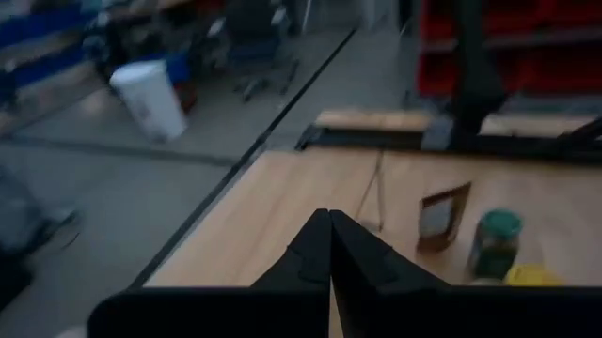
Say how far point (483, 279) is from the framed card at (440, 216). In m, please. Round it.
0.10 m
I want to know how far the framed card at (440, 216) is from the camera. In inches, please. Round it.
17 in
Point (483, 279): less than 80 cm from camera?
Yes
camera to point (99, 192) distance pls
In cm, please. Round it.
225 cm
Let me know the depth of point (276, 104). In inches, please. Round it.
114 in
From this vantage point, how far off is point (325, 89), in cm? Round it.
296 cm
